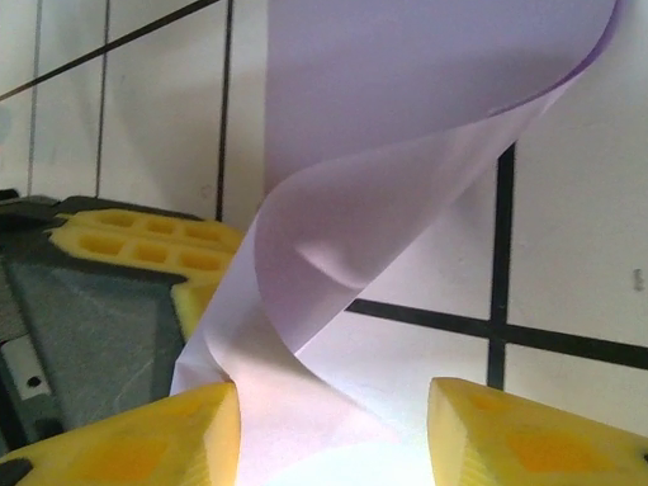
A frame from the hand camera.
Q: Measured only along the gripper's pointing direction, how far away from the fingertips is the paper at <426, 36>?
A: Close to 6 cm.
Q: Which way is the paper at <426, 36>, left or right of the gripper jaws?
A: Right, that's it.
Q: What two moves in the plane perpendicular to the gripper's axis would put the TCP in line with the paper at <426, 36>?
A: It's 2 cm right and 6 cm up in the gripper's frame.
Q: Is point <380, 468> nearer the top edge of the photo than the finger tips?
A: No.
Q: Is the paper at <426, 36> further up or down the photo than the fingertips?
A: The paper at <426, 36> is further up in the photo.
